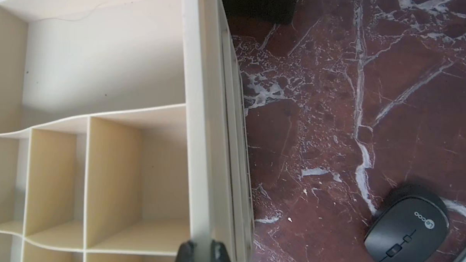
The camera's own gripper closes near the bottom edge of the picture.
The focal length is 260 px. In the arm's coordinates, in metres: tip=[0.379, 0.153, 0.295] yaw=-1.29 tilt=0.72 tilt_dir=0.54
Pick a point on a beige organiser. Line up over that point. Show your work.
Beige organiser: pixel (195, 41)
Going straight down, the gripper lands at: (246, 195)
Error right in the picture ≈ -0.001 m
Error up in the picture ≈ 0.074 m
Picture right, in the arm's axes = (cos(yaw), sin(yaw)) = (cos(-1.29), sin(-1.29)) = (0.277, -0.961)
Picture up, in the arm's axes = (-sin(yaw), cos(yaw)) = (0.961, 0.277)
Move = error right × picture right + error up × picture up = -0.001 × (0.277, -0.961) + 0.074 × (0.961, 0.277) = (0.071, 0.021) m
Target = tip + move = (0.379, 0.153) + (0.071, 0.021) = (0.450, 0.174) m
Distance to move = √(0.071² + 0.021²) = 0.074 m
Lined up already (within 0.02 m)? 0.074 ≥ 0.02, so no
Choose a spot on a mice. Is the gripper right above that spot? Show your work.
Mice: pixel (406, 228)
Going straight down, the gripper lands at: (246, 195)
Error right in the picture ≈ 0.180 m
Error up in the picture ≈ -0.027 m
Picture right, in the arm's axes = (cos(yaw), sin(yaw)) = (cos(-1.29), sin(-1.29)) = (0.277, -0.961)
Picture up, in the arm's axes = (-sin(yaw), cos(yaw)) = (0.961, 0.277)
Move = error right × picture right + error up × picture up = 0.180 × (0.277, -0.961) + (-0.027) × (0.961, 0.277) = (0.024, -0.180) m
Target = tip + move = (0.379, 0.153) + (0.024, -0.180) = (0.403, -0.027) m
Distance to move = √(0.024² + (-0.180)²) = 0.182 m
Lined up (within 0.02 m)? 0.182 ≥ 0.02, so no
